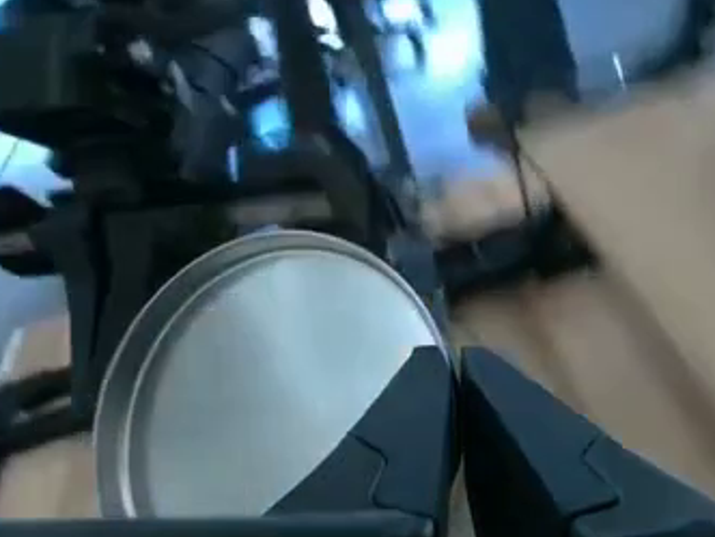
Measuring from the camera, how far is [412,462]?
69mm

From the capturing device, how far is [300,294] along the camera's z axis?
0.126 metres

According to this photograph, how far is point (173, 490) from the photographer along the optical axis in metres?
0.130

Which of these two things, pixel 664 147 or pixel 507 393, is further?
pixel 664 147

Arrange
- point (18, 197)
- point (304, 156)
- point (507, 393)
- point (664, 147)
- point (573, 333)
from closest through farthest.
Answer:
1. point (507, 393)
2. point (304, 156)
3. point (18, 197)
4. point (664, 147)
5. point (573, 333)

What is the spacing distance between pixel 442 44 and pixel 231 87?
3.080 m

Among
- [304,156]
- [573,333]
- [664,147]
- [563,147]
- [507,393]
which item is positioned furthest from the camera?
[573,333]

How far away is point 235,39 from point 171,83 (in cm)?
6.0

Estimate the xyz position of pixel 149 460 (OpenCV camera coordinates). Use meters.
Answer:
(-0.039, 0.036, 0.134)

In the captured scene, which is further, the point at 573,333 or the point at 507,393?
the point at 573,333

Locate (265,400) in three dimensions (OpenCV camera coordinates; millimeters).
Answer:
(-16, 23, 126)

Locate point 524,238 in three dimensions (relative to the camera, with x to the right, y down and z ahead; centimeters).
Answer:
(15.1, -2.7, 62.3)

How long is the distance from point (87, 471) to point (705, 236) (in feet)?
1.654

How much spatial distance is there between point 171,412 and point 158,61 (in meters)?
0.155

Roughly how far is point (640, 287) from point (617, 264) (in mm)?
23

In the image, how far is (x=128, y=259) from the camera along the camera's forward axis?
0.865 feet

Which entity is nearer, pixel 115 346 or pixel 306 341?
pixel 306 341

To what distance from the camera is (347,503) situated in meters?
0.061

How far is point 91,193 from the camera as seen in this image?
275mm

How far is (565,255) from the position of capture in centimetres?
60.5

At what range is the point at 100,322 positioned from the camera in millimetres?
265

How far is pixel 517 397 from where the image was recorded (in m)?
0.086

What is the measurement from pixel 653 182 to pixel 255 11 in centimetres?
26.6
